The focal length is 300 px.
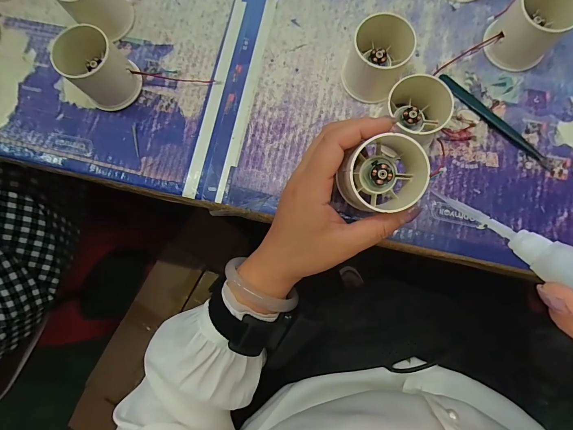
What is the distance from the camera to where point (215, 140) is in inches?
11.58

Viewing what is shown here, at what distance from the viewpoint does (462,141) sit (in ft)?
0.93

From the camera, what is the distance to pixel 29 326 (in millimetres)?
458

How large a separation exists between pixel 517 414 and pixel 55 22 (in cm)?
58.6

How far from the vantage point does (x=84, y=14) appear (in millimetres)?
287

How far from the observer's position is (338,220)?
225 mm

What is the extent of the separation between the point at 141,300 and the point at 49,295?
0.32 meters

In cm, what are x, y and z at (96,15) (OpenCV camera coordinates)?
(-18.3, -19.2, 29.3)

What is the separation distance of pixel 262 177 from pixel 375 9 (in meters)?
0.21

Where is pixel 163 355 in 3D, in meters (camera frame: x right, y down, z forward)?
(-0.107, 0.122, 0.265)

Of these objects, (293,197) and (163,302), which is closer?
(293,197)

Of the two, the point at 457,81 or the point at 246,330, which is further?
the point at 457,81

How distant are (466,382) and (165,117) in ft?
1.25

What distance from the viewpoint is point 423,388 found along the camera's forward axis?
27.7cm

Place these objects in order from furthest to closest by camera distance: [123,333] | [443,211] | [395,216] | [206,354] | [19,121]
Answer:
[123,333]
[19,121]
[443,211]
[206,354]
[395,216]

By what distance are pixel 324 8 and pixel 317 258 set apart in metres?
0.26

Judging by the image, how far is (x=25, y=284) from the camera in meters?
0.42

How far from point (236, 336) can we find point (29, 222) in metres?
0.40

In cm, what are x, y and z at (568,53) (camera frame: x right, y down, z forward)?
(26.9, -15.4, 29.0)

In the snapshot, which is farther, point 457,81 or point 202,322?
point 457,81

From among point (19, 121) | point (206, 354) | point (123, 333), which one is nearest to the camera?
point (206, 354)

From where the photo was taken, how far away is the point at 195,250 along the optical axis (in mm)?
805

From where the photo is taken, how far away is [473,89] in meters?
0.29
